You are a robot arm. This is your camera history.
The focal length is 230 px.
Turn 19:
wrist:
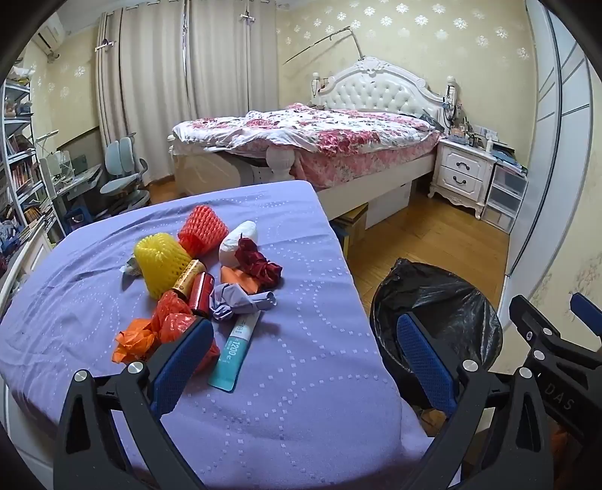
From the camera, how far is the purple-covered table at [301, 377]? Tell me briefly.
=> Close to 16.7 cm.
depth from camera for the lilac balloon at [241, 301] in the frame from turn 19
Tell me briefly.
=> Approximately 19.8 cm.
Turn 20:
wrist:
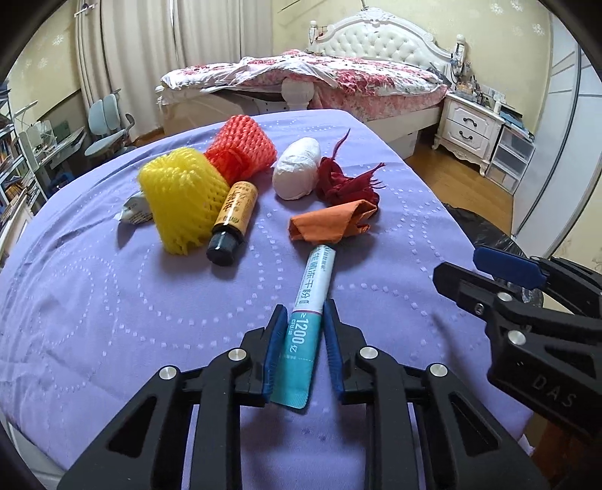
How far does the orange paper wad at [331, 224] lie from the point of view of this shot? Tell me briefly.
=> Roughly 14.3 cm from the viewpoint.
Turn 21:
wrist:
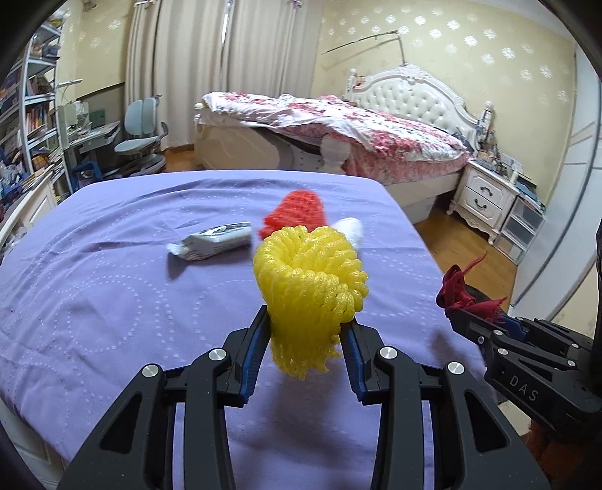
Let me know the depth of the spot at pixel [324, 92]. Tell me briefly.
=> 286.9 cm or so.
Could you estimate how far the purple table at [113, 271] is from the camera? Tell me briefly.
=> The depth is 19.8 cm.
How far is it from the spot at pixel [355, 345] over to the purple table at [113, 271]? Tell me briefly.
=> My estimate is 26.4 cm.
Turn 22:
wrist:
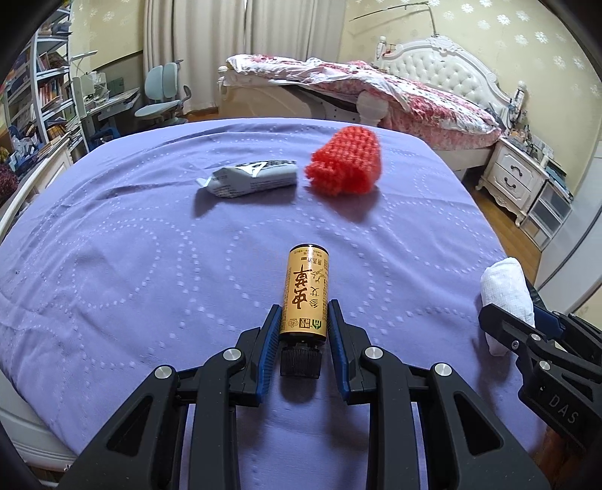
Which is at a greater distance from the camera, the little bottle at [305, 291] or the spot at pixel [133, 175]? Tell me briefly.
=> The spot at pixel [133, 175].
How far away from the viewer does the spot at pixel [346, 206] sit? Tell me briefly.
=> Somewhere near 20.1 cm.
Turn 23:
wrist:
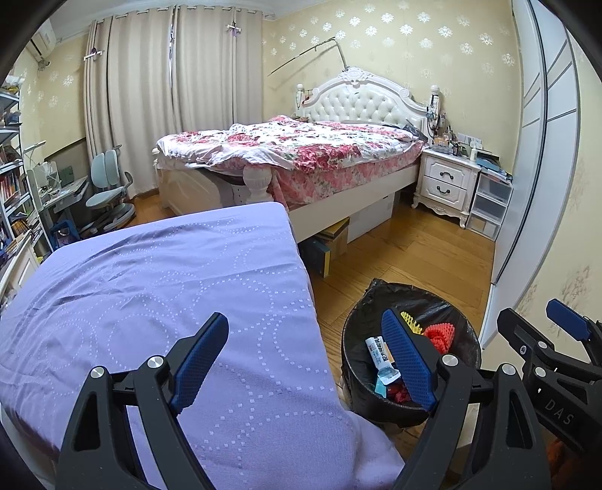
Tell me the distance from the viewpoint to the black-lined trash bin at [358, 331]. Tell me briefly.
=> It's 40.9 cm away.
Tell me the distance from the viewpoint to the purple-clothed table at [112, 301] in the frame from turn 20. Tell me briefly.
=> About 13.0 cm.
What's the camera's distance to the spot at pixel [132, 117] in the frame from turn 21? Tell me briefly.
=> Close to 150.2 cm.
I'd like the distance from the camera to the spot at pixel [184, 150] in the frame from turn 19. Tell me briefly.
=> 142.5 cm from the camera.
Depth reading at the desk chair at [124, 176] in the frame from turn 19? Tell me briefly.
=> Roughly 180.7 cm from the viewpoint.
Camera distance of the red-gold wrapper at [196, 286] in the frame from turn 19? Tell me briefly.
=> 22.7 cm.
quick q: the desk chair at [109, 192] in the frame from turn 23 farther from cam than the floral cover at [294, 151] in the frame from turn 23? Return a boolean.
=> true
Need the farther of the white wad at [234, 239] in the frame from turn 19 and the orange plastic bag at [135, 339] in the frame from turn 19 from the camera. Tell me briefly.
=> Farther: the white wad
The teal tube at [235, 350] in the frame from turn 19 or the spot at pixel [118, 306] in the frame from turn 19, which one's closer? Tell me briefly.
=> It's the teal tube at [235, 350] in the frame from turn 19.
